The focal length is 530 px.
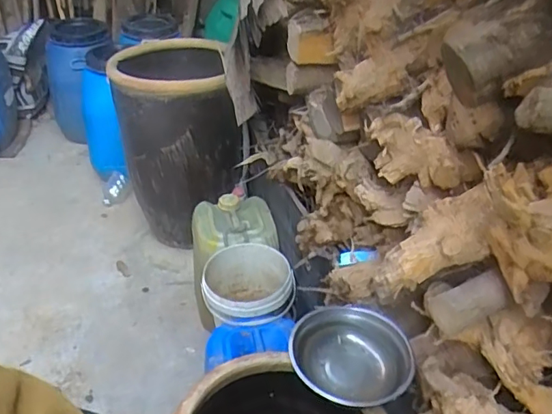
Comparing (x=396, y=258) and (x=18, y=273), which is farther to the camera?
(x=18, y=273)

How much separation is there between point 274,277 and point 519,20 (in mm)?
1001

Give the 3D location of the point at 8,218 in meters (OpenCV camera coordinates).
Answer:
(-1.107, 0.047, 2.143)

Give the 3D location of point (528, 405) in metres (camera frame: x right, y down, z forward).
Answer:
(0.331, 0.261, 0.714)

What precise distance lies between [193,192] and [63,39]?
1.169m

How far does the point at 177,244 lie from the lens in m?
2.019

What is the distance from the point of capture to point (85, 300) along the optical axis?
180.8cm

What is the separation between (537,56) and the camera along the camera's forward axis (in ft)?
1.985

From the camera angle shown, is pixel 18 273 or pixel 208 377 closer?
pixel 208 377

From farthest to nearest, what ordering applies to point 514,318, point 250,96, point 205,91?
point 205,91 → point 250,96 → point 514,318

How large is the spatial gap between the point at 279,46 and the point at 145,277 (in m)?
1.001

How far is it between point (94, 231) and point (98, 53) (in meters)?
0.802

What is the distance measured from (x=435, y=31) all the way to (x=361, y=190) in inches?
11.80

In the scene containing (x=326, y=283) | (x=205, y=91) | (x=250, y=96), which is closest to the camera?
(x=326, y=283)

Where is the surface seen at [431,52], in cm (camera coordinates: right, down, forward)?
(25.8, -25.8, 89.7)

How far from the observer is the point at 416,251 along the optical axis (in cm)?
77.1

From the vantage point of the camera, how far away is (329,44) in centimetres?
116.0

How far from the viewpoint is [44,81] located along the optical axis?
2618 mm

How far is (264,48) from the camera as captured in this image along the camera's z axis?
1.383m

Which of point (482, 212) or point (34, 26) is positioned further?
point (34, 26)

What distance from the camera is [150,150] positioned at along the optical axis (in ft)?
5.705

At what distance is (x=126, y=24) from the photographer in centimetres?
251.6

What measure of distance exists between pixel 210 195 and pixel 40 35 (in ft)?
4.571
